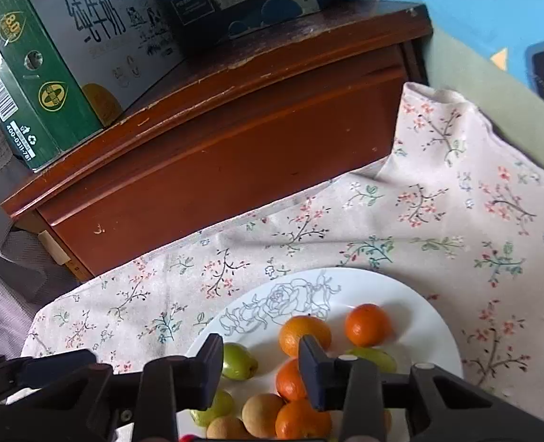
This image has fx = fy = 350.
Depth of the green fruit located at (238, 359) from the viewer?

roughly 230 mm

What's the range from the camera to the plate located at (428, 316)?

roughly 213 mm

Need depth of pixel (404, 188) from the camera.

roughly 325 mm

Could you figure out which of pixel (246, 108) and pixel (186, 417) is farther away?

pixel (246, 108)

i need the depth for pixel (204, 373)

roughly 101 mm

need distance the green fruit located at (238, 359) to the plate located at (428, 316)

roughly 133 mm

